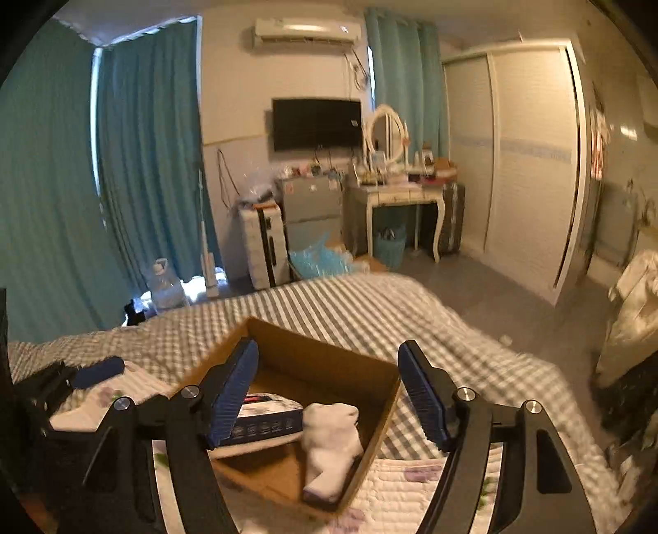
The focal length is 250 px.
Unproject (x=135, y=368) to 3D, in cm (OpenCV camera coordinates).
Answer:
(-35.3, 17.2, 34.5)

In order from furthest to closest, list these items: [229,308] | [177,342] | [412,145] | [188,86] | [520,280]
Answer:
[412,145] → [520,280] → [188,86] → [229,308] → [177,342]

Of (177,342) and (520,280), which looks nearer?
(177,342)

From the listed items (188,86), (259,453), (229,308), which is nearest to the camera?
(259,453)

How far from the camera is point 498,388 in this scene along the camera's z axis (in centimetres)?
25.3

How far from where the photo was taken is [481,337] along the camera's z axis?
383mm

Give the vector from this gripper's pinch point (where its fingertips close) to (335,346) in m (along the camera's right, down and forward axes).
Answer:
(0.008, 0.047, 0.163)

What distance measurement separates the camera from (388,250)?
6.460ft

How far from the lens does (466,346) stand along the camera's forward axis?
1.145 ft

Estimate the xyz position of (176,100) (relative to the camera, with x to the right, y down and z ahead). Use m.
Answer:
(-1.169, -1.358, 1.348)

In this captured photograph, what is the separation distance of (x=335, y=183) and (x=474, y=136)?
143.6 centimetres

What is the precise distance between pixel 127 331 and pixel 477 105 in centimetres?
270.6

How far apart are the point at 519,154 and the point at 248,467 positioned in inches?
90.65

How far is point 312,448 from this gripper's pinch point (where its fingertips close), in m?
0.20

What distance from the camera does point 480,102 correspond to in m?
1.55

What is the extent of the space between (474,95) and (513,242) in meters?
1.37

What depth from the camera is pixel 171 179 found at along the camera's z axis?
5.298 ft

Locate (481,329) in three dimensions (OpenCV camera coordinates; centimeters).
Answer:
(95.6, 33.6, 134.3)

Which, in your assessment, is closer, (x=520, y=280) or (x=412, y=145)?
(x=520, y=280)

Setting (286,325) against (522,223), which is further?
(522,223)

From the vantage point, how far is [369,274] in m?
0.65

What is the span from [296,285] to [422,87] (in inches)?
91.82

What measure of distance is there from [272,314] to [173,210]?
1744 millimetres

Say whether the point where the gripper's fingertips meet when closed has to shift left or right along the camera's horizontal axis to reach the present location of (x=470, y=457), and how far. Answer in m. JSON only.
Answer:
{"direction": "right", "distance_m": 0.036}

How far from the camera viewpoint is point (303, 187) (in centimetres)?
161.9

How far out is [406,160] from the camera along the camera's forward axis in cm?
203.8

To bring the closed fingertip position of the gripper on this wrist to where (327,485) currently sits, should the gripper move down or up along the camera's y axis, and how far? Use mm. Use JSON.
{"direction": "down", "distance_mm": 187}
